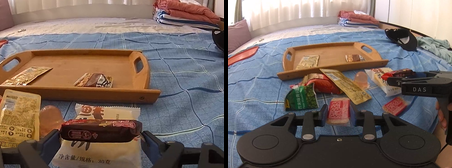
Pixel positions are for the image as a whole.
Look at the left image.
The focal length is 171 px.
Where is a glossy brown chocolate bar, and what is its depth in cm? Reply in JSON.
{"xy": [100, 130], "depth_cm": 12.8}
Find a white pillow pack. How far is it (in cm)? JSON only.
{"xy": [100, 150], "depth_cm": 16.5}
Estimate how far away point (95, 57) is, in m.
0.480
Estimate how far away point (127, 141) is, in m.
0.126
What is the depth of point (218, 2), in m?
1.120
